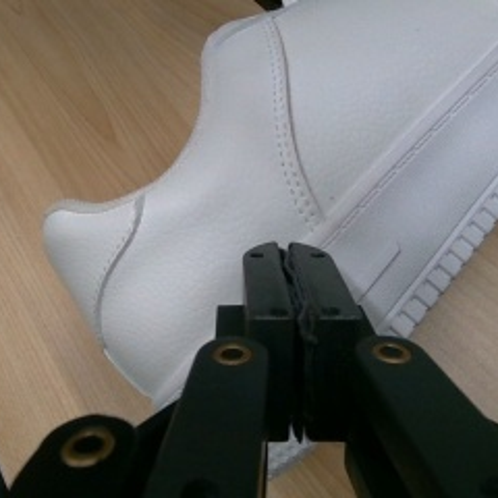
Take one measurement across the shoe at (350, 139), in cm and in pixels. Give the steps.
True size ≈ 10.1 cm
Edges: (227, 25), (472, 253)
Size in pixels = √((472 − 227)² + (253 − 25)²) = 335 px
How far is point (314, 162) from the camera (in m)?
0.117
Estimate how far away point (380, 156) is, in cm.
11.8
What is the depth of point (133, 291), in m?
0.118
